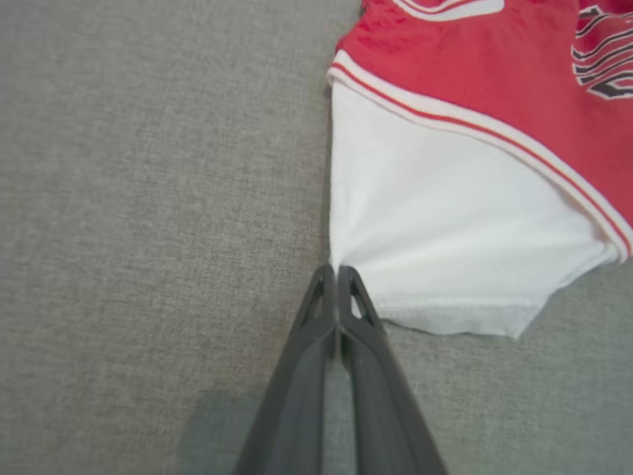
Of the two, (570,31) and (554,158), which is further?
(570,31)

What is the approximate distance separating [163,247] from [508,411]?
5.58 inches

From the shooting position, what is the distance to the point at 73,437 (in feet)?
0.305

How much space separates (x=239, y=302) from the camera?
0.368 ft

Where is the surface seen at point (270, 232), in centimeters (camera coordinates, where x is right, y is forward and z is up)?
(-1.7, 12.2, 0.1)

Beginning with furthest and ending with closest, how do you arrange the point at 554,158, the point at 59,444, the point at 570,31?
the point at 570,31 → the point at 554,158 → the point at 59,444

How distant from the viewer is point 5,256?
0.107m

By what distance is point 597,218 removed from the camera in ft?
0.440

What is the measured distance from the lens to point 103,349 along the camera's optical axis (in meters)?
0.102

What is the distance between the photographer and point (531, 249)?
13.0 centimetres

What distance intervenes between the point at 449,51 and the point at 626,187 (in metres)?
0.112

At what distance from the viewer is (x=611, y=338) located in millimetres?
132

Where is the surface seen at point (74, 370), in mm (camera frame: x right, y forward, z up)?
(-72, 99, -40)

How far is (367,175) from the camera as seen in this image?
133 mm

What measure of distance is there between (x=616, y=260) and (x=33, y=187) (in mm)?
237

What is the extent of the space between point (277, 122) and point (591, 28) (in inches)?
8.64

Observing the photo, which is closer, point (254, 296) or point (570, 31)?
point (254, 296)
